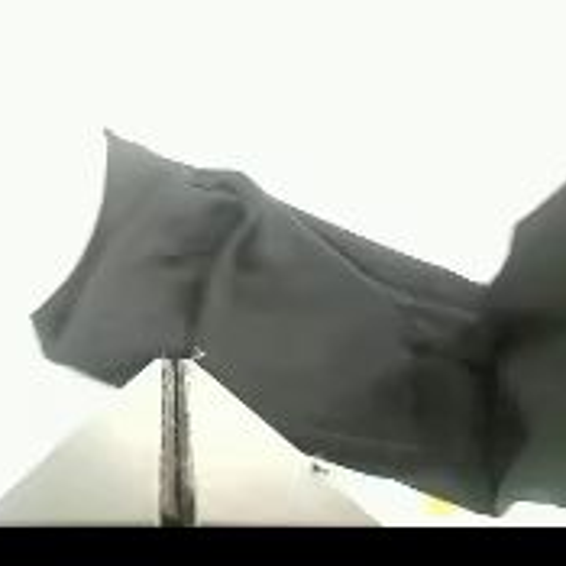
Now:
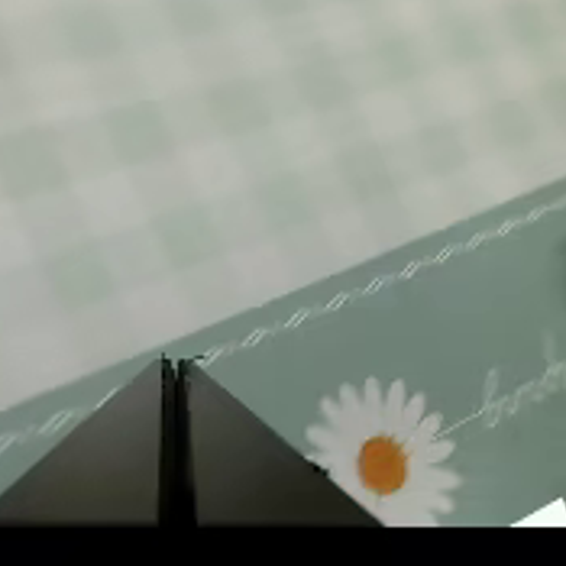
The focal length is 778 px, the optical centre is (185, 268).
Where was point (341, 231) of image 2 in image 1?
[459, 254]
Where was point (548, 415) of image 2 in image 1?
out of view
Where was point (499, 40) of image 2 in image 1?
out of view
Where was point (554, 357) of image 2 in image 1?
out of view
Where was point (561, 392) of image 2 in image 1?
out of view
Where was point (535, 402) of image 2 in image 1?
out of view
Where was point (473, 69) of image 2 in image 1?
out of view
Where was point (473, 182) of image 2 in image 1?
out of view
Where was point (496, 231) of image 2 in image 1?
out of view
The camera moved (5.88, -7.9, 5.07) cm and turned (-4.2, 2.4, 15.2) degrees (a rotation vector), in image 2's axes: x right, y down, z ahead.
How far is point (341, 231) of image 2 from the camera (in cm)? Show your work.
Same point in image 1: (459, 254)
Lens distortion: small
Corrected for the turn = (459, 254) rotated by (4.2, -2.4, -15.2) degrees = (404, 131)
Disparity in y = 131 − 231 = -100 px
Pixels from centre = 131 − 268 = -137 px
Depth = (focal length × move down − pixels from centre × move ahead) / disparity = (778 × (-7.9) − (-137) × 5.07) / (-100) = (-6146.2 − (-694.59)) / (-100) = -5451.61 / (-100) = 54.5 cm
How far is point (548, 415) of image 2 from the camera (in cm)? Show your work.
Same point in image 1: out of view, so can't triangulate
Estimated depth ≈ 58.0 cm
